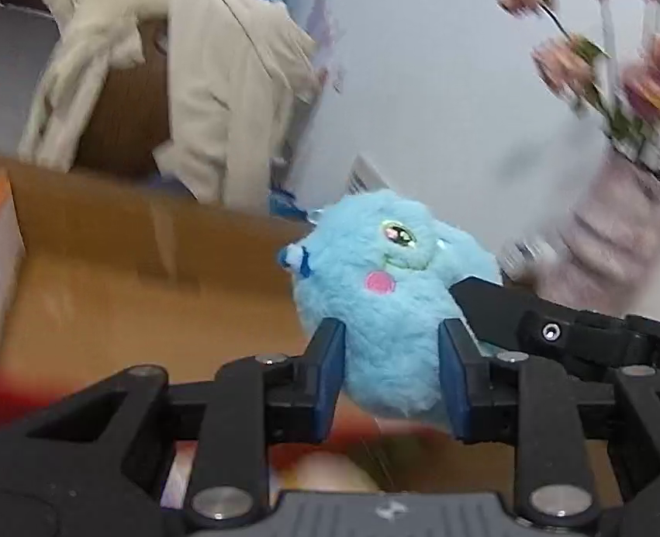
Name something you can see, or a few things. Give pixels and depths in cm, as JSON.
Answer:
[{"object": "open cardboard box", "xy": [149, 240], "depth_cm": 48.7}, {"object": "blue plush toy", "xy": [392, 294], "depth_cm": 14.9}]

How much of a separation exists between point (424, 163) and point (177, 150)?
22.49 inches

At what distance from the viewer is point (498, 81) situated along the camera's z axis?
3.638 ft

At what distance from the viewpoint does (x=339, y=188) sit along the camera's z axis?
1722 mm

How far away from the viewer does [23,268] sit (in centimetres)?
43.5

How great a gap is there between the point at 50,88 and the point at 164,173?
0.28 metres

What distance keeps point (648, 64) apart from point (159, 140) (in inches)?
34.57

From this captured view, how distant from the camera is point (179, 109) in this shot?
105.5 cm

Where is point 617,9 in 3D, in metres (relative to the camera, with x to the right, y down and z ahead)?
(0.480, -0.427, 0.815)

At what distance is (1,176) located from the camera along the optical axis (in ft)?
1.35

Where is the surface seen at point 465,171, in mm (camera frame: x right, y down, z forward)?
(283, -202, 1175)

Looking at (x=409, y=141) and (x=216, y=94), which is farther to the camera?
(x=409, y=141)

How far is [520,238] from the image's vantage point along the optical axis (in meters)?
0.99

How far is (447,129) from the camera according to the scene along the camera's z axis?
125.5cm

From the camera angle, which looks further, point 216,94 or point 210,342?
point 216,94

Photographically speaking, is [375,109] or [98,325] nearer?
[98,325]

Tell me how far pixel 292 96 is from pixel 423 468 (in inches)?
33.81

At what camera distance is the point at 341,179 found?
171.6cm
